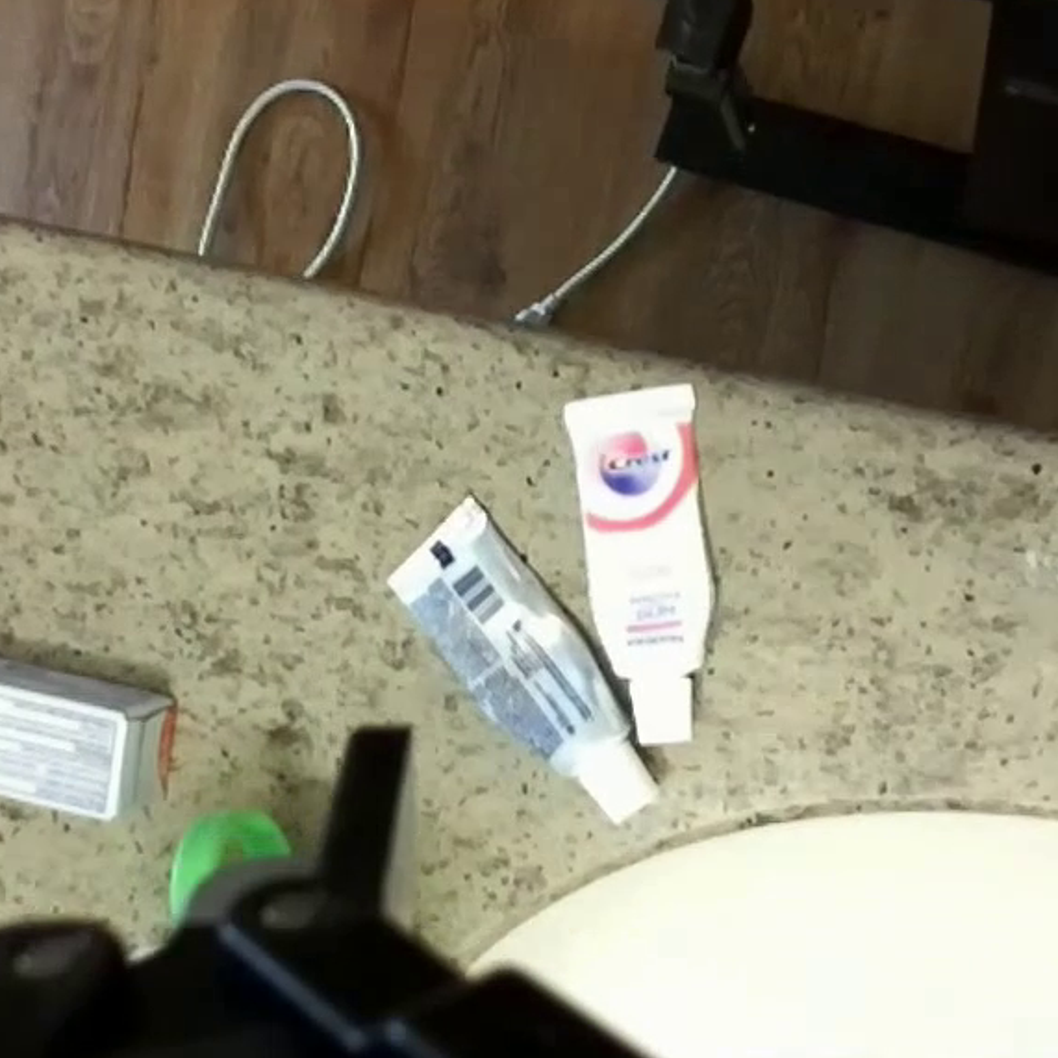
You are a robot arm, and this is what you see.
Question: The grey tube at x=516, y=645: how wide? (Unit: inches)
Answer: 1.5 in

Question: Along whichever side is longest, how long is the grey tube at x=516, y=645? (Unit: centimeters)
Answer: 10.0 cm

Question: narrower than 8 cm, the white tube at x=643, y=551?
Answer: Yes

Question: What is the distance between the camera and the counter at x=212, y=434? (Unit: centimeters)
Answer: 42.4 cm

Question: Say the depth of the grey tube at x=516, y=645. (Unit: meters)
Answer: 0.398 m

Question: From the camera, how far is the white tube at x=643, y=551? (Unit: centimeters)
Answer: 38.5 cm

